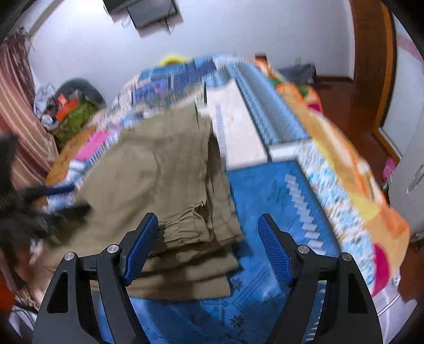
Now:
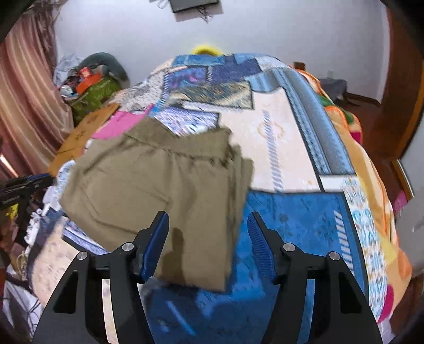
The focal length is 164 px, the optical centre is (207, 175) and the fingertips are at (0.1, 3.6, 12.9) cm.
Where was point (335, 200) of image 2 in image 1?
[287, 167]
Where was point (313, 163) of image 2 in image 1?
[261, 139]
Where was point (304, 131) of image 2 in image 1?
[253, 113]
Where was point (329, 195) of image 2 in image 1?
[280, 164]
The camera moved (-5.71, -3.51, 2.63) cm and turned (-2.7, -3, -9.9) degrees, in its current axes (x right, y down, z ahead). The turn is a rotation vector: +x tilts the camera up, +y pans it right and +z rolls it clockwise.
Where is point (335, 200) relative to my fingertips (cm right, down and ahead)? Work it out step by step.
Match in image 1: (287, 167)
Lens distortion: too large to triangulate
Depth by eye ≈ 17.3 cm
Right of the camera ≈ 17.7 cm
Down from the camera ≈ 3.5 cm
From the fingertips = (right, down, depth) - fingertips = (17.7, 3.5, 17.3) - (0.1, 3.6, 12.9) = (17.6, -0.1, 4.4) cm
Between the fingers? no
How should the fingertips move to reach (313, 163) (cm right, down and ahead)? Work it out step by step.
Match in image 1: (261, 139)
Lens distortion: too large to triangulate
Depth by eye ≈ 22.4 cm
Right of the camera ≈ 17.0 cm
Down from the camera ≈ -1.9 cm
From the fingertips = (right, down, depth) - fingertips = (17.0, -1.9, 22.4) - (0.1, 3.6, 12.9) = (16.9, -5.5, 9.5) cm
Between the fingers? no
